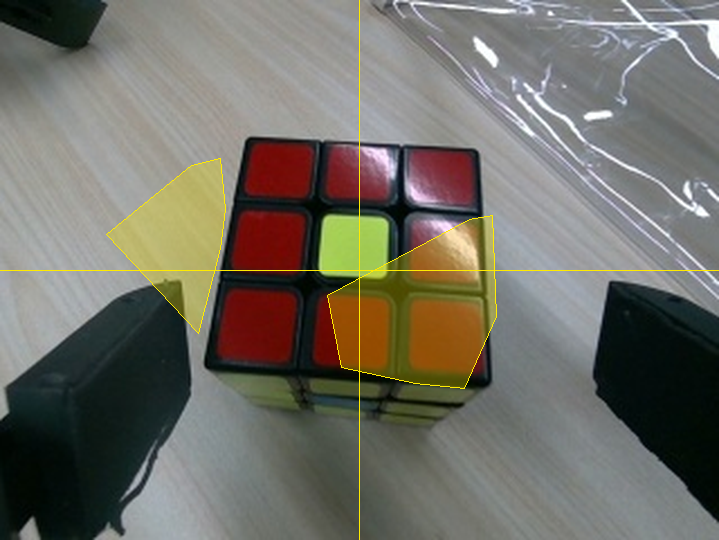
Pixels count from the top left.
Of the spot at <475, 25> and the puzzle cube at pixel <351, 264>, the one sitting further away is the spot at <475, 25>.
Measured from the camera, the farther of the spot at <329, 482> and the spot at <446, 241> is the spot at <329, 482>.
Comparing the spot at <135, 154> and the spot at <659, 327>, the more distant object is the spot at <135, 154>.
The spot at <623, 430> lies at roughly 14 cm from the camera.
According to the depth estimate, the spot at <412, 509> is 13 cm from the camera.
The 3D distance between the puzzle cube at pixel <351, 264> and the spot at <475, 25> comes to 16 cm.
